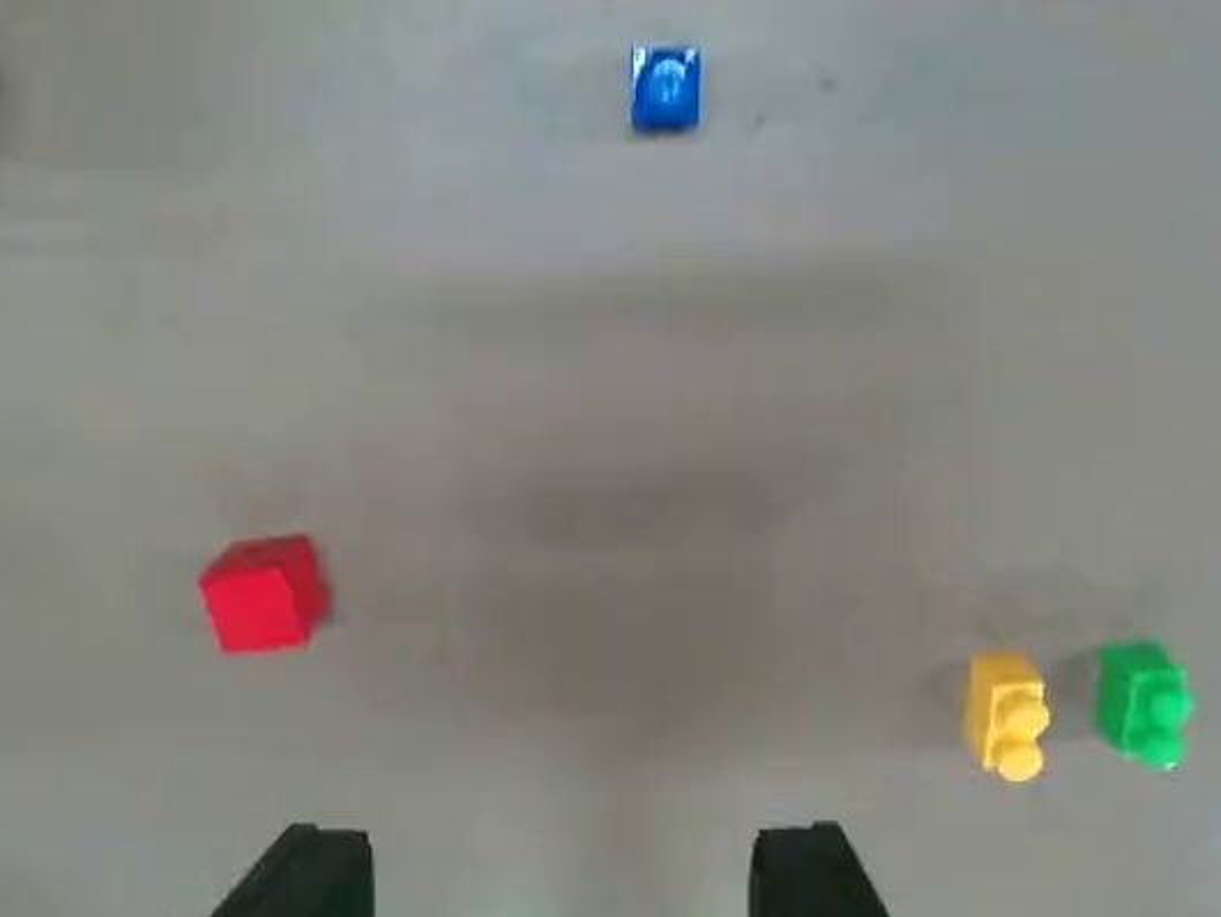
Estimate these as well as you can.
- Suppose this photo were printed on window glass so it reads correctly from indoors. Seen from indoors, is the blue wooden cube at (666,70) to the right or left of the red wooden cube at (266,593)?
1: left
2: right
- 2
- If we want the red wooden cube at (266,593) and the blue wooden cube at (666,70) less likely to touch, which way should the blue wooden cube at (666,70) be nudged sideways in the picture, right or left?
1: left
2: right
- 2
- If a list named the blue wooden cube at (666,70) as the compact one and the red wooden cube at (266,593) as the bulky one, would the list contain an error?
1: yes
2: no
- 2
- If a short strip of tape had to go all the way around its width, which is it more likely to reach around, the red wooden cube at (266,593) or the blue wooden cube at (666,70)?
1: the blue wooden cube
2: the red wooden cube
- 1
